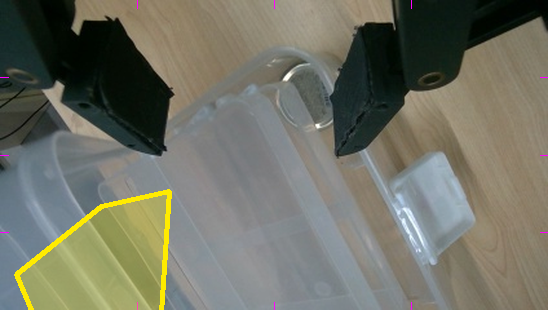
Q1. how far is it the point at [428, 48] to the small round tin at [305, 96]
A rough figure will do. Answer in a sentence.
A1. The 3D distance between the point at [428, 48] and the small round tin at [305, 96] comes to 0.21 meters.

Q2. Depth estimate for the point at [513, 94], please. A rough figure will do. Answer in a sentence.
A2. The point at [513, 94] has a depth from the camera of 0.23 meters.

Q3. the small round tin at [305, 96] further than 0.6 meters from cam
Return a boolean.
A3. False

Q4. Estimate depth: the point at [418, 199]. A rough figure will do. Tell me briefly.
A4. The scene depth at the point at [418, 199] is 0.21 meters.

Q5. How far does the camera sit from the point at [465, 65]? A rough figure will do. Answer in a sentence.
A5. Relative to the camera, the point at [465, 65] sits at a depth of 0.23 meters.

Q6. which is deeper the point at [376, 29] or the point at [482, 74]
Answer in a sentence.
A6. Of the two, the point at [376, 29] and the point at [482, 74], the farther is the point at [482, 74].

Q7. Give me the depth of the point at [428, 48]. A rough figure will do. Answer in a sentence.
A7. From the viewpoint of this photo, the point at [428, 48] is 0.05 meters away.

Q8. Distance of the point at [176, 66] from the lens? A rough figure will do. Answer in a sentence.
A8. The camera sees the point at [176, 66] at a depth of 0.34 meters.

